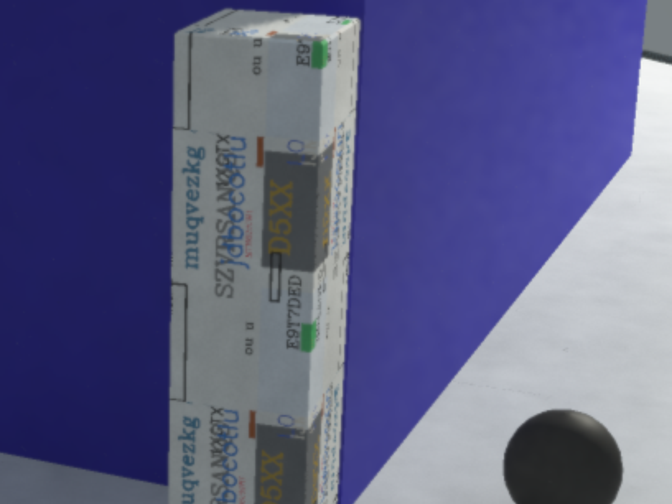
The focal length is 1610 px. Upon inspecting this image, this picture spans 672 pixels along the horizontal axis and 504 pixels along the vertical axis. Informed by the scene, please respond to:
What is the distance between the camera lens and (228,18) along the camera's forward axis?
0.45 metres

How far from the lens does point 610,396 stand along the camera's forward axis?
665 millimetres

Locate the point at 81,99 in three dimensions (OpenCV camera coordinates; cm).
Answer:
(-8.5, -5.1, 53.4)

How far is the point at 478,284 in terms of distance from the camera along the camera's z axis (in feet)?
2.29

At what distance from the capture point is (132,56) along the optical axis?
0.52 m

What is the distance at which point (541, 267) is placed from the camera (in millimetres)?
831

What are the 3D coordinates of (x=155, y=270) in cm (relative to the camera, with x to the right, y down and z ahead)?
(-6.1, 0.6, 54.2)

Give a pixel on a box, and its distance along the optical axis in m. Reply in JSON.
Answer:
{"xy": [257, 310], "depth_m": 0.445}

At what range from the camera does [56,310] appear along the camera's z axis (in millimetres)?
559

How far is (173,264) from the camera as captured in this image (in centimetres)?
44.7

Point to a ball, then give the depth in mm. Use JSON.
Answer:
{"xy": [562, 468], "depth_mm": 525}

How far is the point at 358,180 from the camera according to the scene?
511 millimetres

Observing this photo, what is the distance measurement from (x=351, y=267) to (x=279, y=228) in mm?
84
